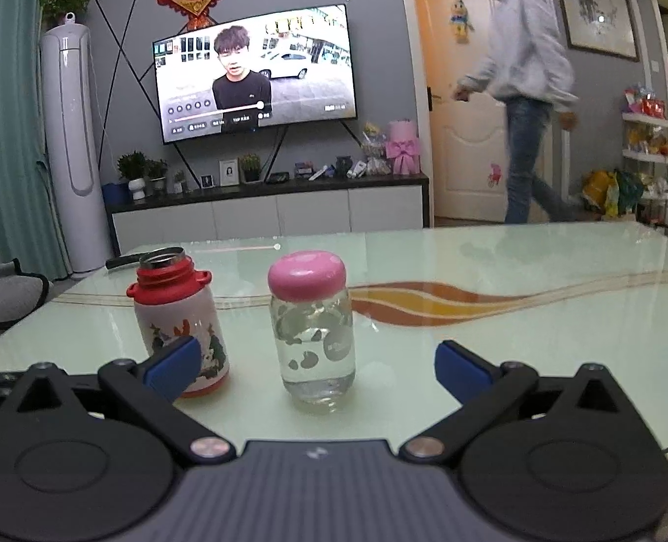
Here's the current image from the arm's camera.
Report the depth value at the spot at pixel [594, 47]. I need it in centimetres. Looks like 153.1 centimetres.
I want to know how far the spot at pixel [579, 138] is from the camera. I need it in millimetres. Close to 1775 millimetres.
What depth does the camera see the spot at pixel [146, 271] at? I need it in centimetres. I'd estimate 29.7 centimetres.
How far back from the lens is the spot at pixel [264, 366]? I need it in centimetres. It's 37.9 centimetres away.
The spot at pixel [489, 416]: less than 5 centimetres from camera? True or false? False.
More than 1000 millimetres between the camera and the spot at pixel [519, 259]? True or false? False.
